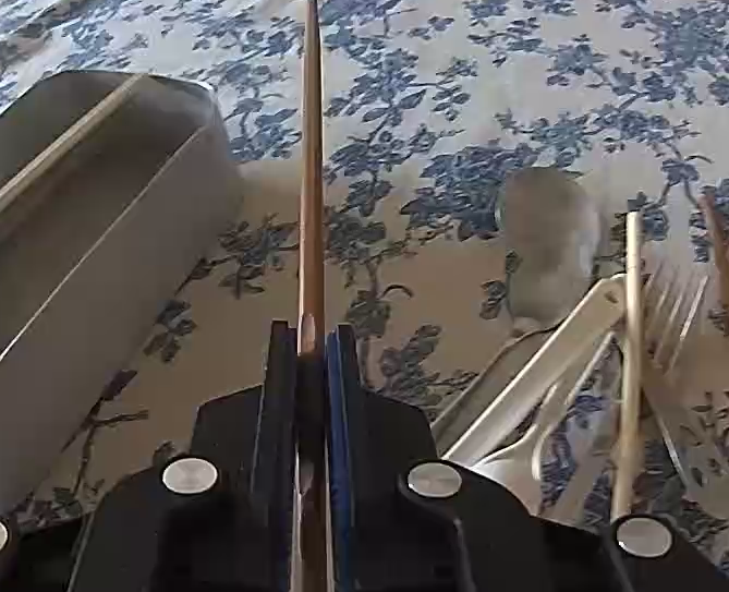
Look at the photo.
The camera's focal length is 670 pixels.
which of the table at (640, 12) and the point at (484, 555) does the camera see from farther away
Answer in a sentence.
It would be the table at (640, 12).
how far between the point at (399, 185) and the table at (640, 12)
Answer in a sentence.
That's roughly 22.0 cm.
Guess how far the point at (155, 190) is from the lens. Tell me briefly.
24.4 cm or so.
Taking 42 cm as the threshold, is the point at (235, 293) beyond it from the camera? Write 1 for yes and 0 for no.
0
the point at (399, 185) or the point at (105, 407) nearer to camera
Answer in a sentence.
The point at (105, 407) is in front.
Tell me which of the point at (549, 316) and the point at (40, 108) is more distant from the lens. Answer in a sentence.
The point at (40, 108) is further away.
